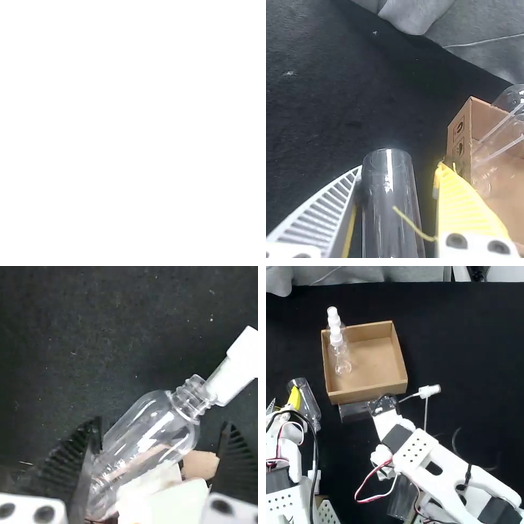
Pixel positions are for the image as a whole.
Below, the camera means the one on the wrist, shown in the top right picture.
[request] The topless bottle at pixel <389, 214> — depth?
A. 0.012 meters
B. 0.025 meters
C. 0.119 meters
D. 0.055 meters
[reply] C.
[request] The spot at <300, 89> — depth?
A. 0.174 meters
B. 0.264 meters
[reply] B.
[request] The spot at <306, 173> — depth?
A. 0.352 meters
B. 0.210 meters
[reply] B.
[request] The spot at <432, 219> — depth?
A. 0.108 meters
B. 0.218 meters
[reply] B.
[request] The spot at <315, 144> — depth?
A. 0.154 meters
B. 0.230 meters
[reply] B.
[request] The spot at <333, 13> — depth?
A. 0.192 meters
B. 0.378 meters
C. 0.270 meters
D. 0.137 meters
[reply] B.
